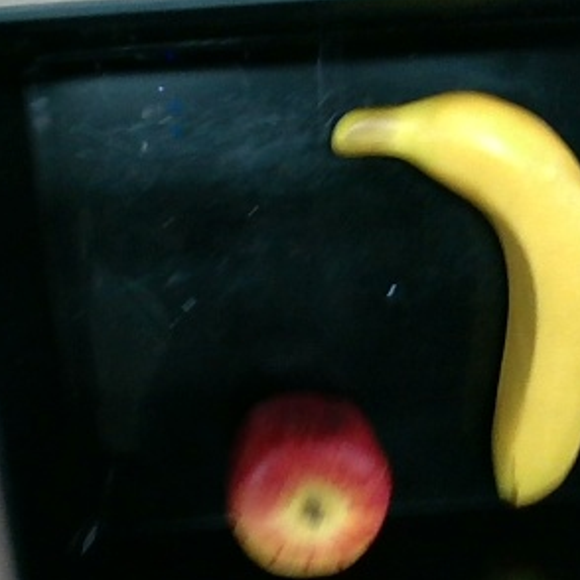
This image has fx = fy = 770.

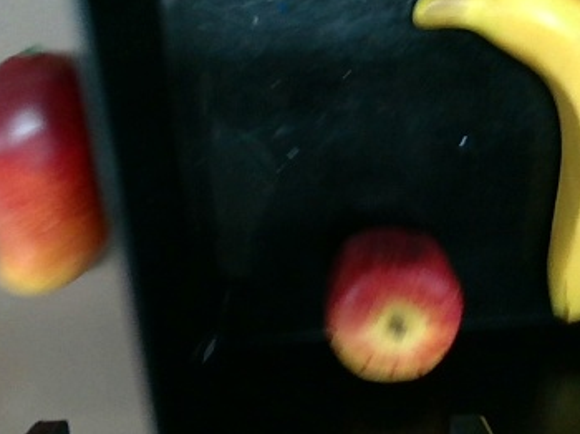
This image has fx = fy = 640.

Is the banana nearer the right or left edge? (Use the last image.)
Right
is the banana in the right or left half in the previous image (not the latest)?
Right
